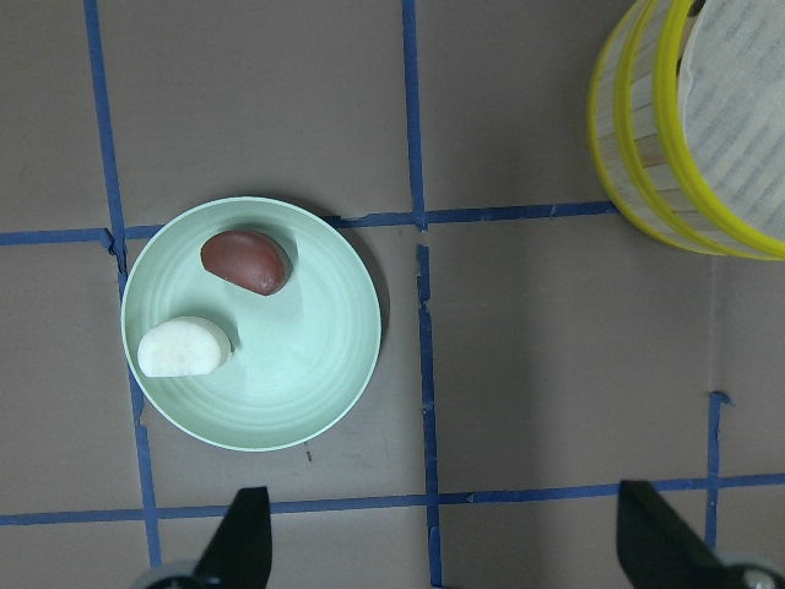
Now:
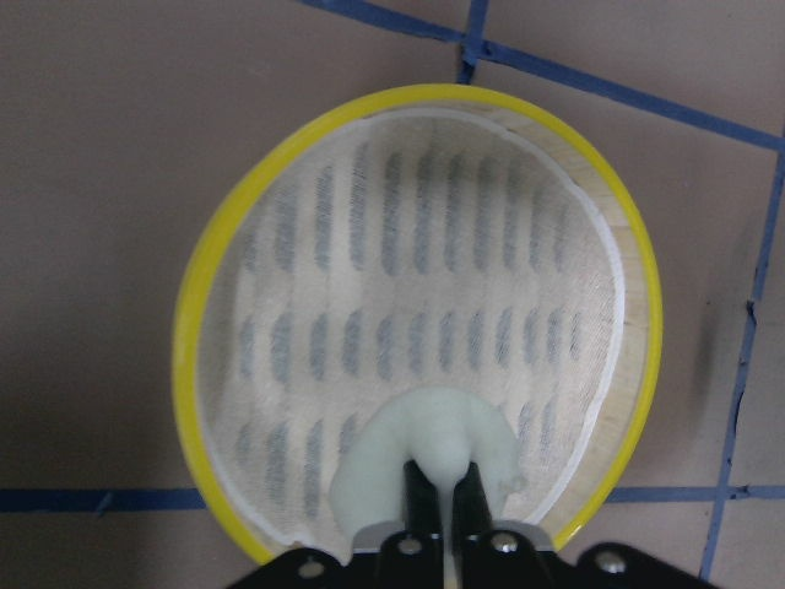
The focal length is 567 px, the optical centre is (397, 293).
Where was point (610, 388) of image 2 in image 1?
out of view
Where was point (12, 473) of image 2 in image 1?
[510, 195]
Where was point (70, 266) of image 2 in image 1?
[523, 78]
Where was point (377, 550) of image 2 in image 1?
on the gripper
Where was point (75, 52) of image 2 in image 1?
out of view
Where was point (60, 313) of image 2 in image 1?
[522, 104]
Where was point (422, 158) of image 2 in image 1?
out of view
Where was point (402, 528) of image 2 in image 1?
on the gripper
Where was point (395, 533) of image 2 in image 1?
on the gripper
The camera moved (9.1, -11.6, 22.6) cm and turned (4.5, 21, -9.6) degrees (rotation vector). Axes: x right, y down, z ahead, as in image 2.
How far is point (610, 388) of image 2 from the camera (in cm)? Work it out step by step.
In image 1: out of view, so can't triangulate
Estimated depth ~ 25.1 cm
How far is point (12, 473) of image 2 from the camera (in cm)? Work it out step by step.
In image 1: (510, 195)
Lens distortion: small
Without the rotation = (510, 195) rotated by (-4.5, -21, 9.6) degrees = (311, 244)
Shift in x = 311 - 12 = 299 px
Pixels from centre = 311 - 397 = -86 px
Depth = (focal length * move right - pixels from centre * move ahead) / shift = (567 * 9.1 - (-86) * 22.6) / 299 = (5159.7 - (-1943.6)) / 299 = 7103.3 / 299 = 23.8 cm
